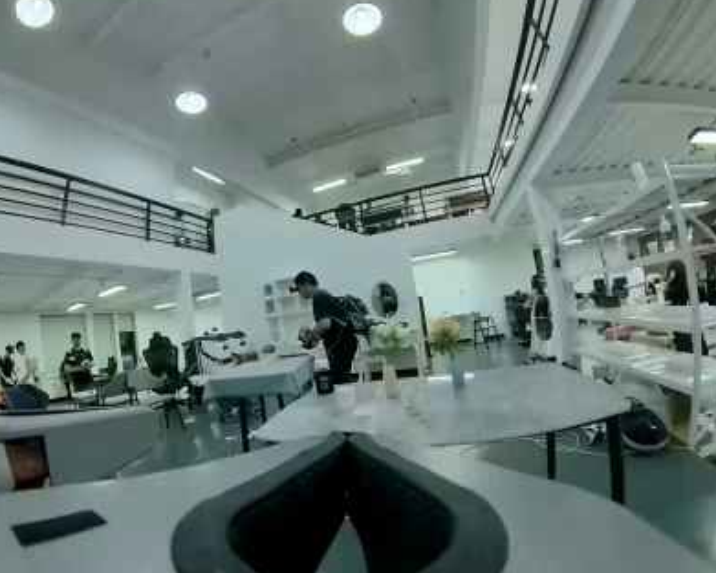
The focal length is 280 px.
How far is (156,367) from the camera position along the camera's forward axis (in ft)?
10.61

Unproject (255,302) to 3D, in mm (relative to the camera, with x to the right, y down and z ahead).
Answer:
(-1878, 295, 4867)

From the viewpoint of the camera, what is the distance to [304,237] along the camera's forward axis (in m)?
4.78

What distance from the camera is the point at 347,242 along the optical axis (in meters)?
4.64

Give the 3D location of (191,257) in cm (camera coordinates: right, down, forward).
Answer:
(-312.5, -57.7, 471.1)

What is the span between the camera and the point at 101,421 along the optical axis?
96 millimetres

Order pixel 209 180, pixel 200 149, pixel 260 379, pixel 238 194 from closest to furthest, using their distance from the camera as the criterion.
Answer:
pixel 260 379 < pixel 200 149 < pixel 209 180 < pixel 238 194

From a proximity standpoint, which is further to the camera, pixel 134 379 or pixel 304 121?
pixel 304 121

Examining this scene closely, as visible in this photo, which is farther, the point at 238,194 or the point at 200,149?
the point at 238,194

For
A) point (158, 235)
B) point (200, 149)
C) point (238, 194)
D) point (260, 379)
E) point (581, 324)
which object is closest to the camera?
point (260, 379)

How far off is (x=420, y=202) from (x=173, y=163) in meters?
5.30

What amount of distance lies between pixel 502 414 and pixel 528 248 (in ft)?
20.15

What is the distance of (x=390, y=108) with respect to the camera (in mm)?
5738

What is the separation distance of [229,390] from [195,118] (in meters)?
5.39

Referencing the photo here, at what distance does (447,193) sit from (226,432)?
6.04 metres

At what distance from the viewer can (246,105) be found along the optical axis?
473.5cm

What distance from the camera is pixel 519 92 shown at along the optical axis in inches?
119.20

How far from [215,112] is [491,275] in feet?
21.95

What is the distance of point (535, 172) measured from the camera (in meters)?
2.98

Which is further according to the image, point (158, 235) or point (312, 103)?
point (312, 103)

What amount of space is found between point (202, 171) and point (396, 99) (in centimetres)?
442.4

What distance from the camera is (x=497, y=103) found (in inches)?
180.79

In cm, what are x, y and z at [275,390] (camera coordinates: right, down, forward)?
(-58.2, 73.8, 182.9)
